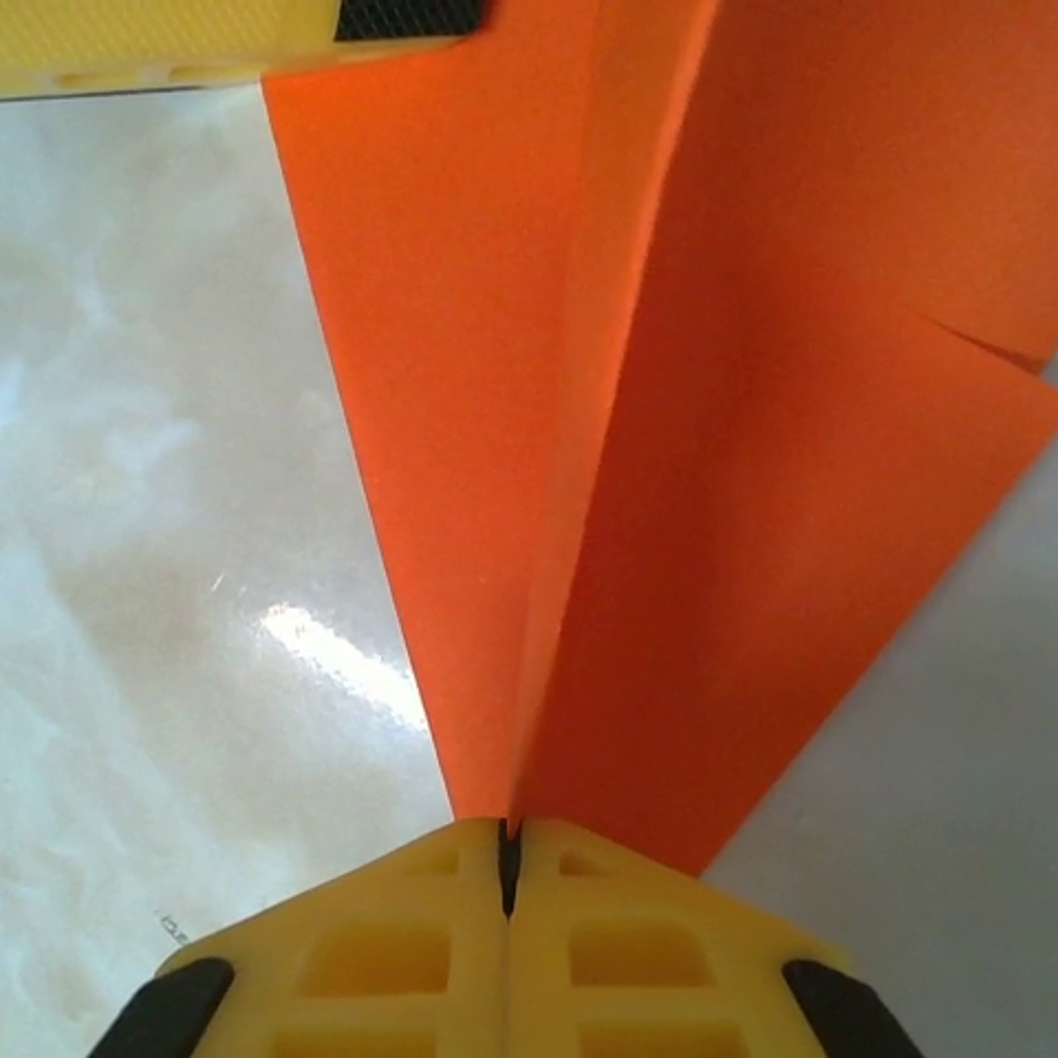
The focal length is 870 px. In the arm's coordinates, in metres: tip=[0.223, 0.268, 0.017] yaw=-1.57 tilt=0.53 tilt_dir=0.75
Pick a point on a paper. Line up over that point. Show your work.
Paper: pixel (794, 441)
Spot straight below the gripper: (540, 835)
Error right in the image ≈ 0.028 m
Error up in the image ≈ 0.045 m
Image right, in the arm's axes = (cos(yaw), sin(yaw)) = (cos(-1.57), sin(-1.57)) = (0.001, -1.000)
Image up, in the arm's axes = (-sin(yaw), cos(yaw)) = (1.000, 0.001)
Move = error right * image right + error up * image up = 0.028 * (0.001, -1.000) + 0.045 * (1.000, 0.001) = (0.045, -0.028) m
Goal = tip + move = (0.223, 0.268) + (0.045, -0.028) = (0.268, 0.240) m
Distance to move = sqrt(0.045^2 + (-0.028)^2) = 0.053 m
Already lined up (within 0.02 m)? 0.053 >= 0.02, so no
